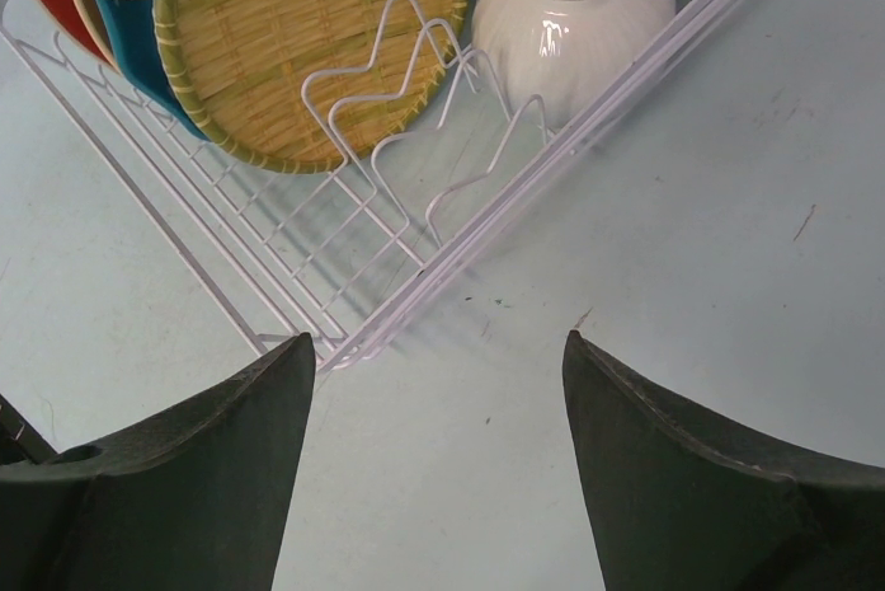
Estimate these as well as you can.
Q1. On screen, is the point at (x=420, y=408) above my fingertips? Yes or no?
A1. No

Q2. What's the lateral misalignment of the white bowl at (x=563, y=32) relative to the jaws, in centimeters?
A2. Right: 6.3 cm

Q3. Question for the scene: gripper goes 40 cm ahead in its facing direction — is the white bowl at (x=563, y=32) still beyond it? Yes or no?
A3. No

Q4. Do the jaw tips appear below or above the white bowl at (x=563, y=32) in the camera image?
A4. Below

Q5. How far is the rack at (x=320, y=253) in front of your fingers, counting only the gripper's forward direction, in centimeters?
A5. 16.4 cm

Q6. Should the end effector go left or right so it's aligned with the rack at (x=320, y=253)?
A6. Left

